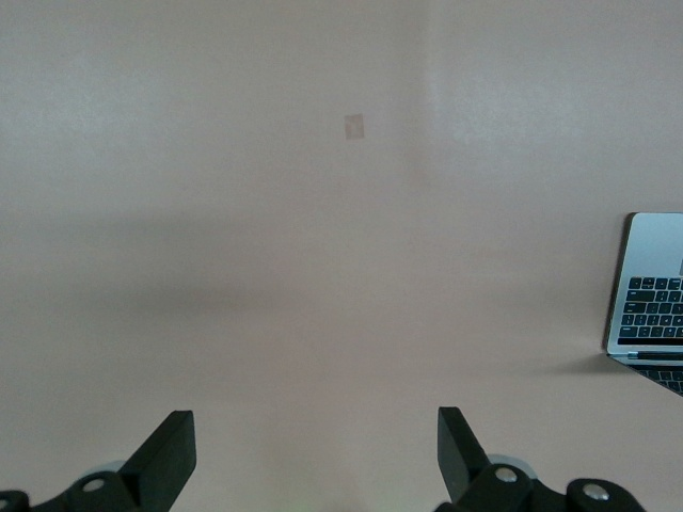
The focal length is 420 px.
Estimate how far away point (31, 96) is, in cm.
50.8
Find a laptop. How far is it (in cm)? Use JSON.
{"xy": [644, 333], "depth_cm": 59.6}
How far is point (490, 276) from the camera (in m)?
0.58
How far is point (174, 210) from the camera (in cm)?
54.5
